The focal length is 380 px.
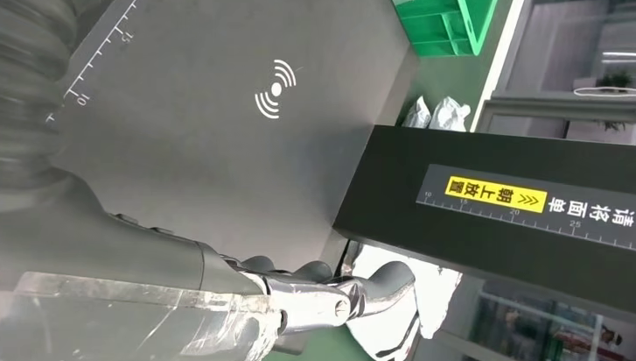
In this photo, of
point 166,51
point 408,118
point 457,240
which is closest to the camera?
point 166,51

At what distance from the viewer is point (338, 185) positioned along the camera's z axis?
17.27 inches

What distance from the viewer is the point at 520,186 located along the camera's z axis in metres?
0.354

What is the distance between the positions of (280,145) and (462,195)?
7.42 inches

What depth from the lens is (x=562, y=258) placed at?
1.025 ft

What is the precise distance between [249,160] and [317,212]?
112 millimetres

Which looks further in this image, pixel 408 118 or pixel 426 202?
pixel 408 118

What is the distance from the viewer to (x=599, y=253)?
30.1 centimetres

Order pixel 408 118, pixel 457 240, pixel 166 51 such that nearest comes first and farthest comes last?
pixel 166 51, pixel 457 240, pixel 408 118

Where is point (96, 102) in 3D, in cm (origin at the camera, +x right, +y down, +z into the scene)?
(-14.0, -5.0, 23.7)

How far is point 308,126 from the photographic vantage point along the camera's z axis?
1.272ft

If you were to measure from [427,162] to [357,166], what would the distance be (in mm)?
85

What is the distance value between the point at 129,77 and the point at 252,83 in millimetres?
105

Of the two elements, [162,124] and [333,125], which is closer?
[162,124]

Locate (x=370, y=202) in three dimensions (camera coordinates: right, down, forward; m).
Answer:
(0.060, 0.025, 0.429)

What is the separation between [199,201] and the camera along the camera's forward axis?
0.302 meters

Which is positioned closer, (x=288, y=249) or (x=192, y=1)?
(x=192, y=1)

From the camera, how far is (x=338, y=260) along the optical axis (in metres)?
0.459

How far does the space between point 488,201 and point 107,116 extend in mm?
330

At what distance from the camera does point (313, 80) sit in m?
0.386

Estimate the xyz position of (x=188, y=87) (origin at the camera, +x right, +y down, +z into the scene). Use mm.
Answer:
(-98, -71, 284)

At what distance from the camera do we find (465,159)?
394mm

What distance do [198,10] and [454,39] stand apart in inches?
13.77
